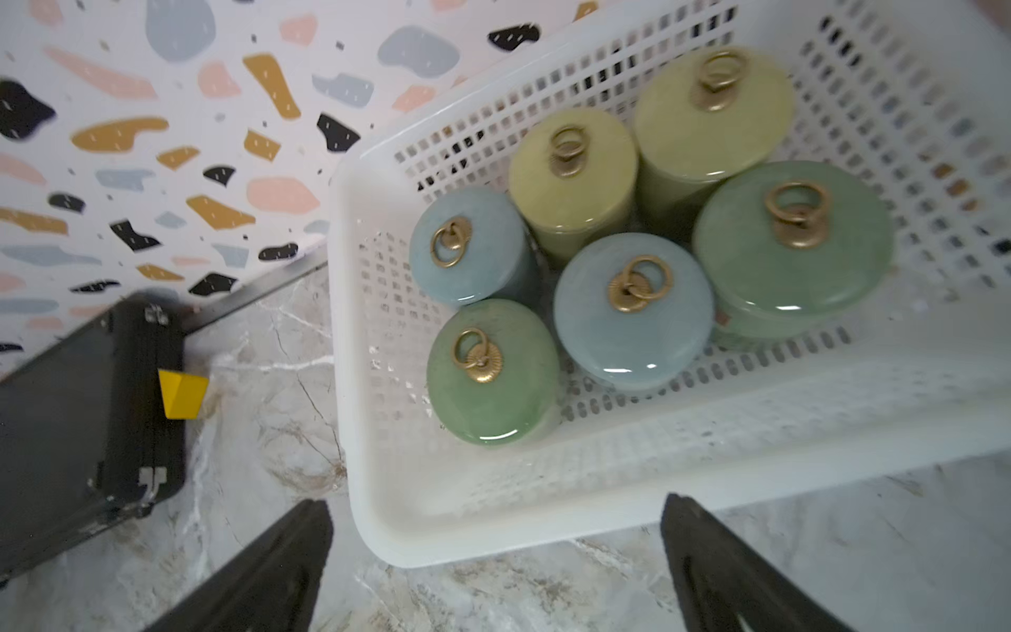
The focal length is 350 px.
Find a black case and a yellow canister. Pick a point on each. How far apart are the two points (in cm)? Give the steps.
Black case: pixel (92, 448), depth ≈ 33.8 cm
Yellow canister: pixel (714, 112), depth ≈ 19.0 cm
Offset across the image ≈ 55.0 cm
Depth offset = 33.8 - 19.0 = 14.8 cm
Straight-line distance = √(offset across the image² + depth offset²) = √(55.0² + 14.8²) = 57.0 cm
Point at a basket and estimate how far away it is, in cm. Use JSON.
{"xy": [886, 420], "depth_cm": 14.0}
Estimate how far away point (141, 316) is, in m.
0.390
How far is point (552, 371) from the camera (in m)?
0.193
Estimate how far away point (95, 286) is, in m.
0.382
